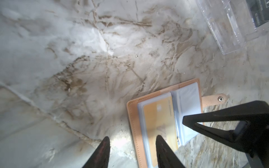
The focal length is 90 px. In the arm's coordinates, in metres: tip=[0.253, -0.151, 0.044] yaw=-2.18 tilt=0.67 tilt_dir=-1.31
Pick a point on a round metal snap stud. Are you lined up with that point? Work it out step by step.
Round metal snap stud: at (221, 99)
Going straight down, the gripper lands at: (122, 129)
Offset right in the picture ~ 0.205 m
Offset up in the picture ~ 0.030 m
Picture right, in the arm's axes = (cos(yaw), sin(yaw)) = (cos(-2.18), sin(-2.18)) = (-0.572, -0.820)
Picture up, in the arm's axes = (-sin(yaw), cos(yaw)) = (0.820, -0.572)
Move = offset right * picture right + offset up * picture up = 0.205 * (-0.572, -0.820) + 0.030 * (0.820, -0.572) = (-0.093, -0.185) m
Target = tip + move = (0.253, -0.151) + (-0.093, -0.185) = (0.160, -0.336) m
Length of the move = sqrt((-0.093)**2 + (-0.185)**2) = 0.207 m
Lined up (within 0.02 m)? 0.207 >= 0.02, so no
